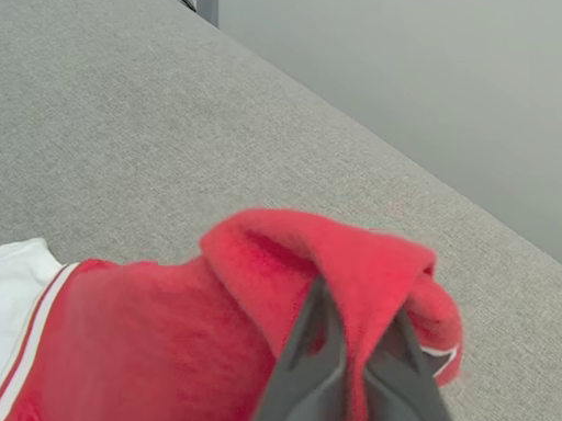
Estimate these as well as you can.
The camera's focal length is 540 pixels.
1. Need depth of the surface at [141, 78] from the camera. (in mm) Number only.
458
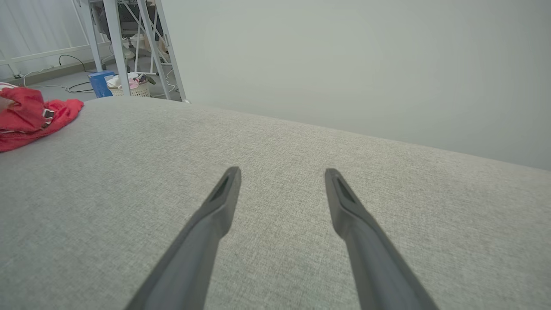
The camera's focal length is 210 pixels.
2. Need depth of the surface at [211, 249] from the camera. (in mm) Number only.
73
